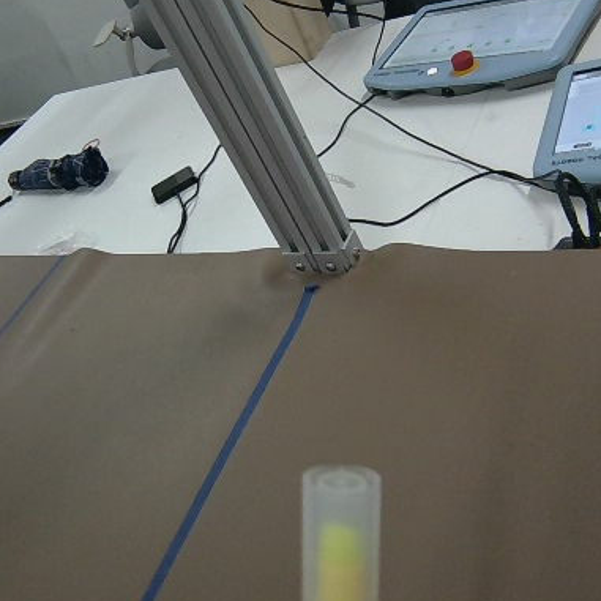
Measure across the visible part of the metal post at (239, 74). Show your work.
Real size ≈ 6.4 cm
Opposite edges: (196, 98), (267, 60)
Apparent size = sqrt((267 - 196)^2 + (98 - 60)^2) = 81 px
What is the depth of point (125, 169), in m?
1.29
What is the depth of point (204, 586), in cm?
47.8
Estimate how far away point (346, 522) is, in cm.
14.8
